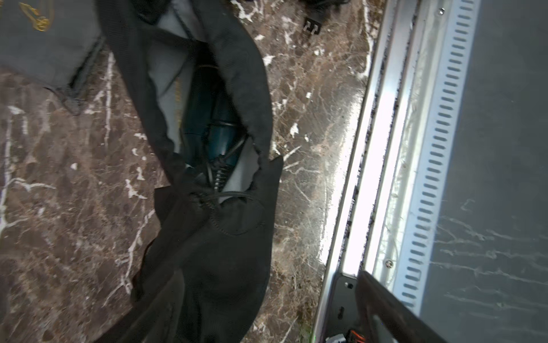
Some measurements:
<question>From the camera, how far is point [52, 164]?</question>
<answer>The depth is 0.305 m.</answer>
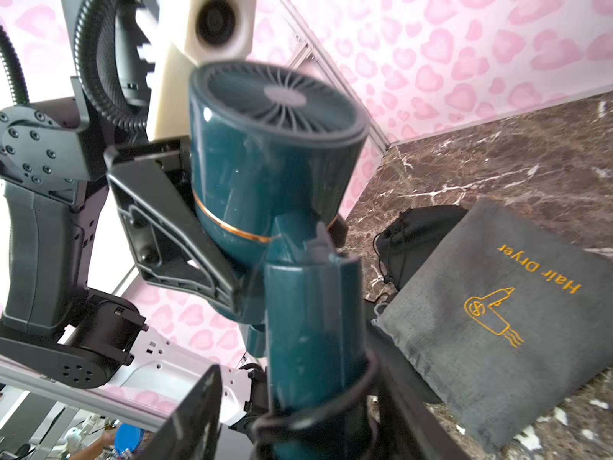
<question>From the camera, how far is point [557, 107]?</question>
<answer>The depth is 0.505 m.</answer>
